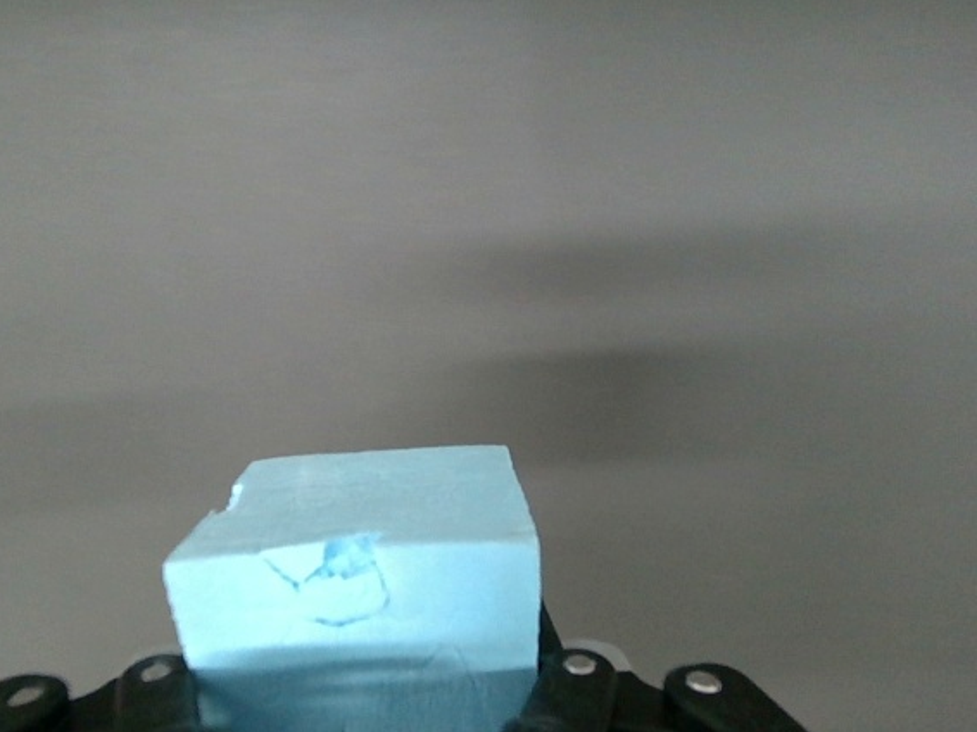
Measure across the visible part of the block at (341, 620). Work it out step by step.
Physical size: about 6.1 cm
Edge pixels: (177, 628), (537, 612)
Apparent size = sqrt((537 - 177)^2 + (628 - 612)^2) = 360 px
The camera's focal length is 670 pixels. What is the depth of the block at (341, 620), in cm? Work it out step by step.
Depth = focal length * physical size / apparent size = 670 * 6.1 / 360 = 11.4 cm
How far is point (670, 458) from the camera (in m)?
0.390
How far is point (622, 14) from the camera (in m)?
0.317
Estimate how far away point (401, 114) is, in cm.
33.4
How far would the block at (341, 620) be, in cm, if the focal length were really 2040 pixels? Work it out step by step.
Depth = focal length * physical size / apparent size = 2040 * 6.1 / 360 = 34.6 cm
